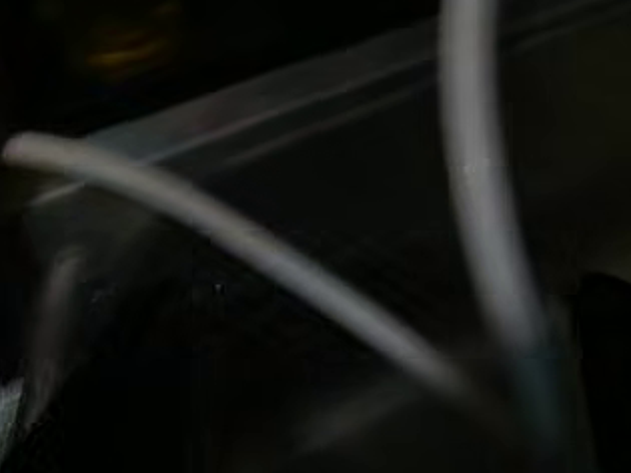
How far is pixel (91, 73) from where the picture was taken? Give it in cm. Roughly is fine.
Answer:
about 33 centimetres
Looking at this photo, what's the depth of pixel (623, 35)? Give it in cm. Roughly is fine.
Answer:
about 39 centimetres
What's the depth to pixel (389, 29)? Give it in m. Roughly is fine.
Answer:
about 0.35 metres
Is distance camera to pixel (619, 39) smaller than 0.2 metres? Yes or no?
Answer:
no
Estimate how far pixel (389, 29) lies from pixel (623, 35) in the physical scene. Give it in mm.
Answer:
about 125 millimetres
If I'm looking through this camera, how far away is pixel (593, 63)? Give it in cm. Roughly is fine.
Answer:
about 39 centimetres
